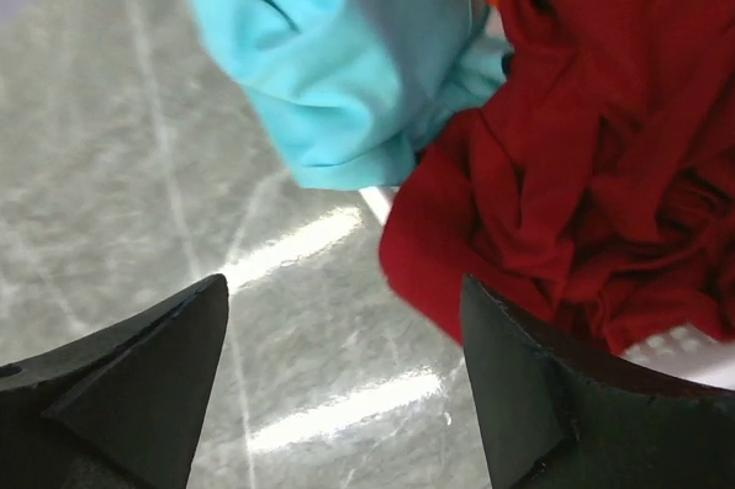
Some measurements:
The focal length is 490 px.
In the left-right direction, the white lattice basket near (694, 357) is displaced from the claw by 6 inches right.
The white lattice basket near (694, 357) has a depth from the camera of 8 inches.
